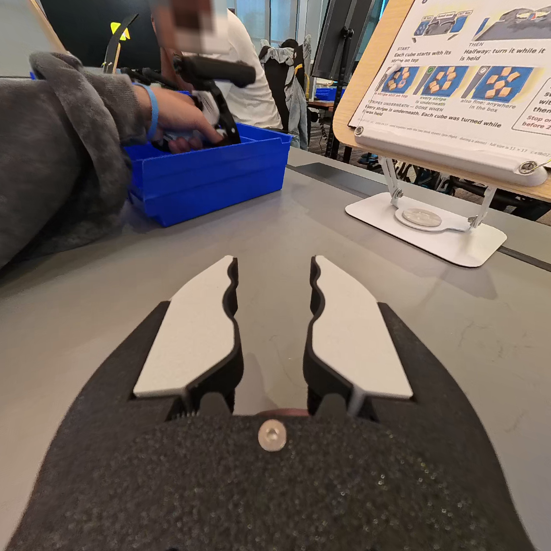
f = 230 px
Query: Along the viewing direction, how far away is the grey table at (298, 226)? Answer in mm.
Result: Roughly 384 millimetres
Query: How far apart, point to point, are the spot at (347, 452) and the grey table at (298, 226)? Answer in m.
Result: Roughly 0.357 metres
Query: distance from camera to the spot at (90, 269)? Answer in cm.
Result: Roughly 28.2 centimetres
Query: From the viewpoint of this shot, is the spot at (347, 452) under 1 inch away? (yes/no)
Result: No
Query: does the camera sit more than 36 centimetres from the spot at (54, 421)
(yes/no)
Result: No
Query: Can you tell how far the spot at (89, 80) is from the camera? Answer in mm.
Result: Roughly 256 millimetres
